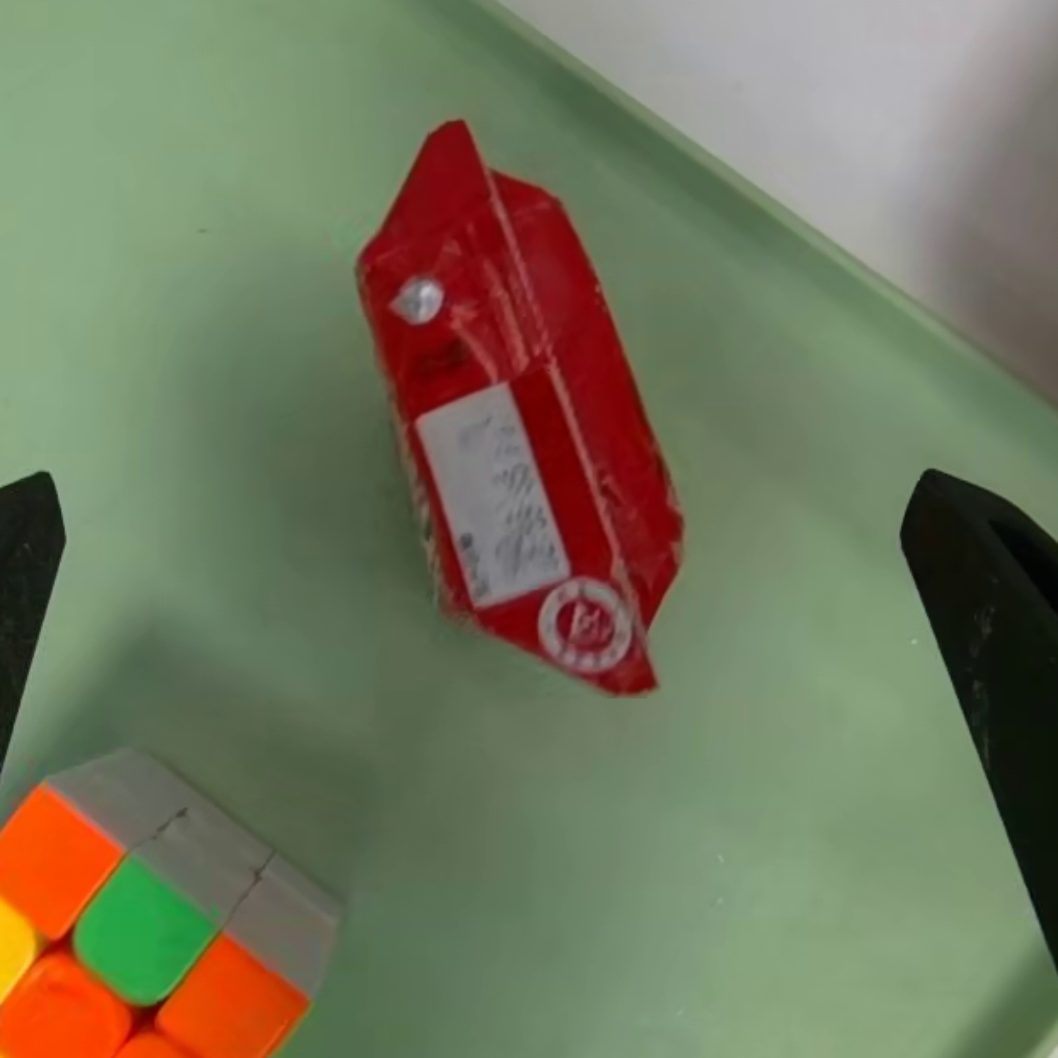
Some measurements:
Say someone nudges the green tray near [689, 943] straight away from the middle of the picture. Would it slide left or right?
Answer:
right
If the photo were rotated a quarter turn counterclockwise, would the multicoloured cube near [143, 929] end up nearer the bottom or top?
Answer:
bottom
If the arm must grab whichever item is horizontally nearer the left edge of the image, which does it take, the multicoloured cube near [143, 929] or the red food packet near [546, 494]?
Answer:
the multicoloured cube
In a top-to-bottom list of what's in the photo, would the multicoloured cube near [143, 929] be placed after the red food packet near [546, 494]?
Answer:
yes
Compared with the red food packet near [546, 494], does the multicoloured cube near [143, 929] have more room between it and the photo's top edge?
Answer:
yes
